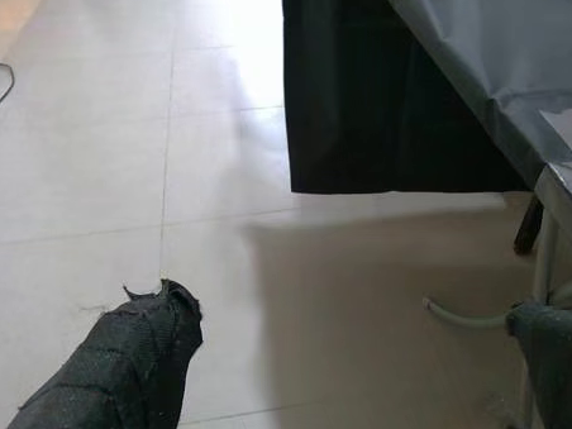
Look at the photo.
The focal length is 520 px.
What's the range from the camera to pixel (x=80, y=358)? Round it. 7 cm
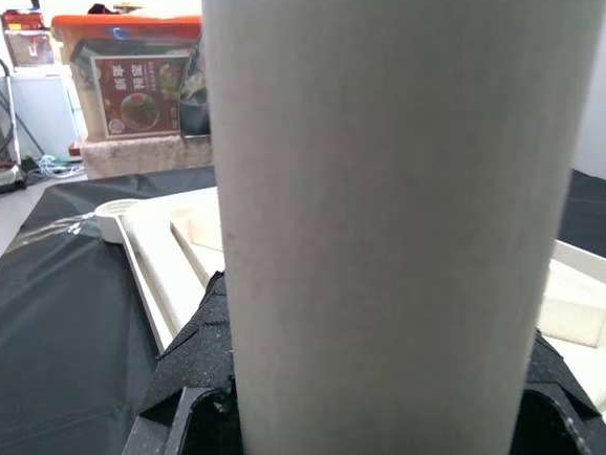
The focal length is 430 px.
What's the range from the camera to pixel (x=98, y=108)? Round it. 98 cm
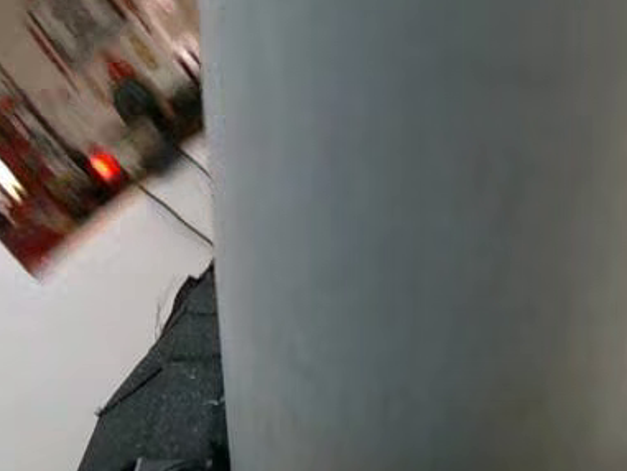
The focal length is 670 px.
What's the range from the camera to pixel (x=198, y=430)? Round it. 6 cm
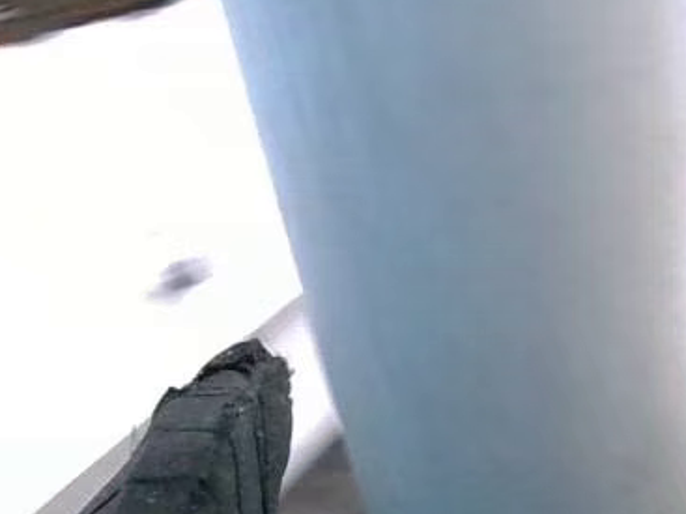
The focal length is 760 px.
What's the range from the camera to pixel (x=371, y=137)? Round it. 6 cm
